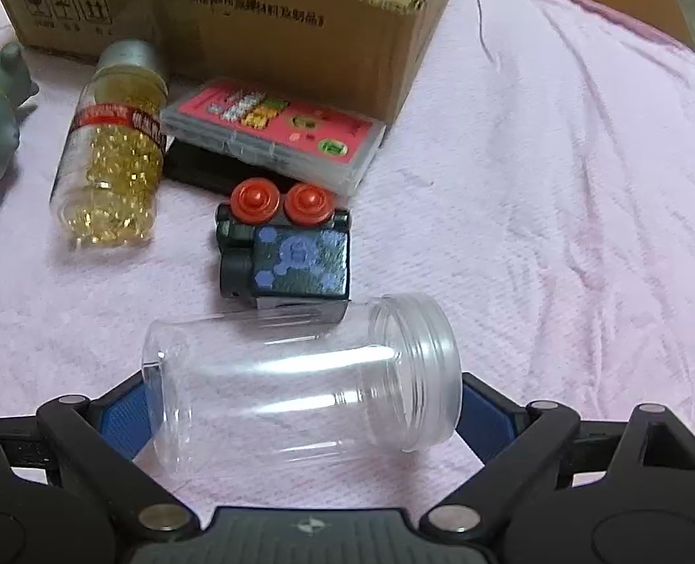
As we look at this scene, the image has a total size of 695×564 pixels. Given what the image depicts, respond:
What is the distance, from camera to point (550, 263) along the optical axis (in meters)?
0.215

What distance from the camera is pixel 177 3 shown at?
0.187 meters

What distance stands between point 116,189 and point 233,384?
100 mm

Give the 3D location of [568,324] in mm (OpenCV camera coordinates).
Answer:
(99, 19, 203)

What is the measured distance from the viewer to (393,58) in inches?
7.26

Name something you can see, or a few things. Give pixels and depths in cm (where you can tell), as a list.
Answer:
- cloth (557, 153): 24.3 cm
- clear jar (303, 390)
- blue toy (291, 251): 17.6 cm

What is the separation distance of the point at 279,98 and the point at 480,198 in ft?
0.345

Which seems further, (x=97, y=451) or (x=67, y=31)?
(x=67, y=31)

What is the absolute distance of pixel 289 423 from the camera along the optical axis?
0.411 ft

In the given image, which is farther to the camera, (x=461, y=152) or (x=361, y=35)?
(x=461, y=152)

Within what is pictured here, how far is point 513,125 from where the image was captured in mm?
248

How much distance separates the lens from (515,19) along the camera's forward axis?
11.48 inches

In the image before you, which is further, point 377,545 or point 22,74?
point 22,74

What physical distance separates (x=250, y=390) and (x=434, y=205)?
134mm

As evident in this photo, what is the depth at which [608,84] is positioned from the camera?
0.894 feet

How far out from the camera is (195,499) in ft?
0.513

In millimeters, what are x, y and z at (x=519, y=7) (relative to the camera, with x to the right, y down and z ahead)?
(128, -196, 299)

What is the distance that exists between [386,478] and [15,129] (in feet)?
0.746
